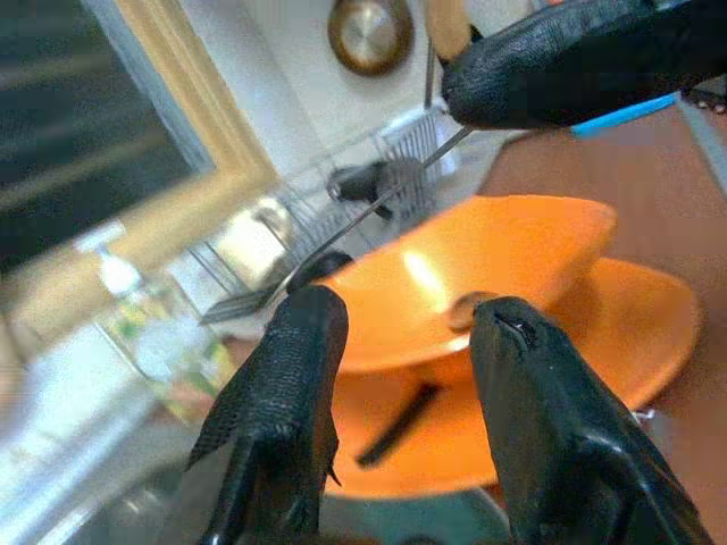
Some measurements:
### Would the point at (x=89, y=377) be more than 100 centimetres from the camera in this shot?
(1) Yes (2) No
2

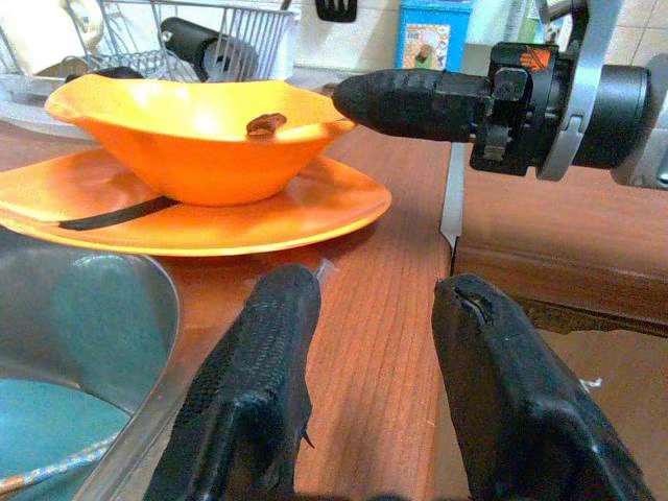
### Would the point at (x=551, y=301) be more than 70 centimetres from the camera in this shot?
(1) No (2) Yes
1

